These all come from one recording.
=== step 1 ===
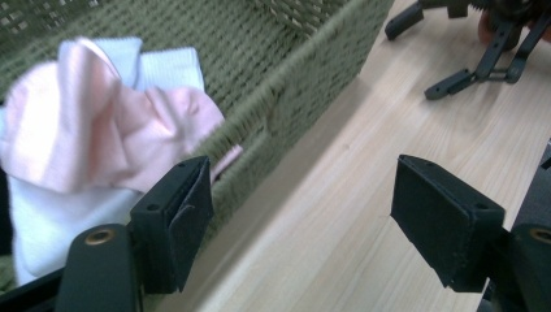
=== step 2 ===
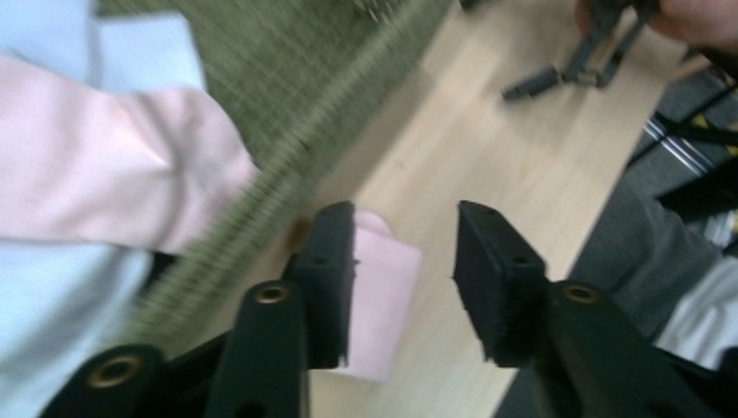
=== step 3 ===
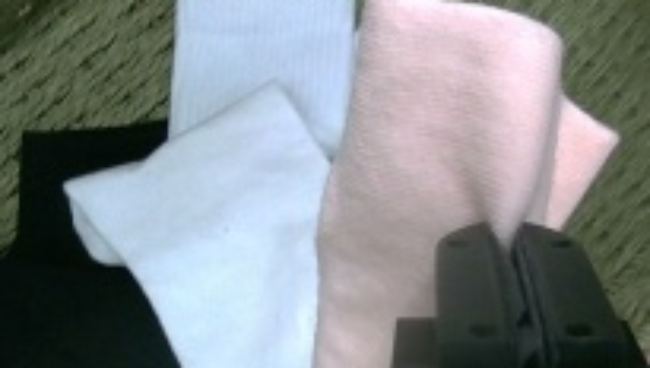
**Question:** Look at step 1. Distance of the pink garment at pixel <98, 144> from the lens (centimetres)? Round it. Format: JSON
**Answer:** {"value_cm": 18}

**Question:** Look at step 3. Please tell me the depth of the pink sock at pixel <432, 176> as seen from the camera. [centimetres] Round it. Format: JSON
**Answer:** {"value_cm": 12}

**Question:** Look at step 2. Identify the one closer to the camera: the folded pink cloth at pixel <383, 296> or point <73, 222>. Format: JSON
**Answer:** {"value": "point <73, 222>"}

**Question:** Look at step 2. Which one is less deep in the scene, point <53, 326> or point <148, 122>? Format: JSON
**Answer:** {"value": "point <53, 326>"}

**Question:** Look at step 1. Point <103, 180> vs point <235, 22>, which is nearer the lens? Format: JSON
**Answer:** {"value": "point <103, 180>"}

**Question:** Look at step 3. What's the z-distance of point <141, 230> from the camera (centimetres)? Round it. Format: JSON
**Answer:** {"value_cm": 25}

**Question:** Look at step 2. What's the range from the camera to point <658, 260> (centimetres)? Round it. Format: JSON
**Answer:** {"value_cm": 38}

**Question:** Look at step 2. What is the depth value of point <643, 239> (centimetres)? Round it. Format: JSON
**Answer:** {"value_cm": 38}

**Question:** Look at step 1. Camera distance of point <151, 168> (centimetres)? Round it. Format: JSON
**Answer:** {"value_cm": 19}

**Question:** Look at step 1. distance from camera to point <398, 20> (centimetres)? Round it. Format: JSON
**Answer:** {"value_cm": 29}

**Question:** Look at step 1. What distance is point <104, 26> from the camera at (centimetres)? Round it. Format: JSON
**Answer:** {"value_cm": 27}

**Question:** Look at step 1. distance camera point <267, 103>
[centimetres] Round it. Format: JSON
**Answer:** {"value_cm": 13}

